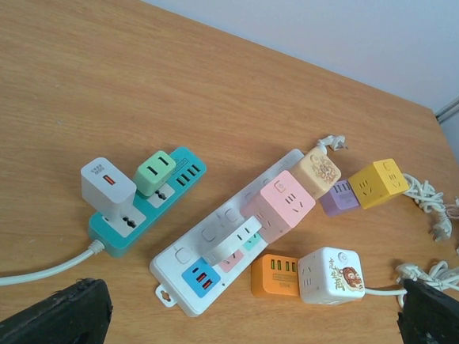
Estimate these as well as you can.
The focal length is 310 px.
The estimated width of the yellow cube at [381, 181] is 8.0 cm.
Seen from the camera, the white plug at [108, 189] lies at a depth of 29.0 cm.
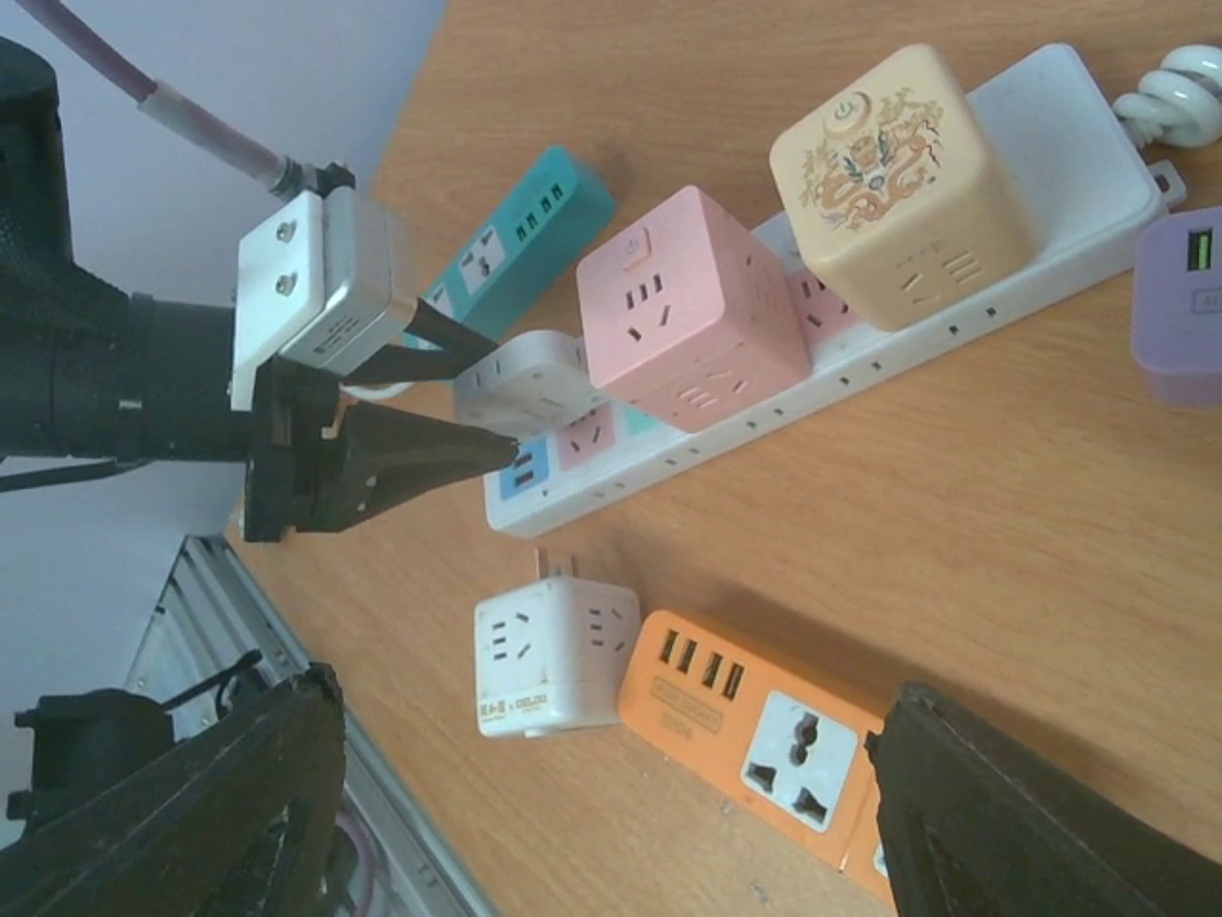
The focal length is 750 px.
Seen from the camera, the white plug at [554, 639] lies at a depth of 29.4 cm.
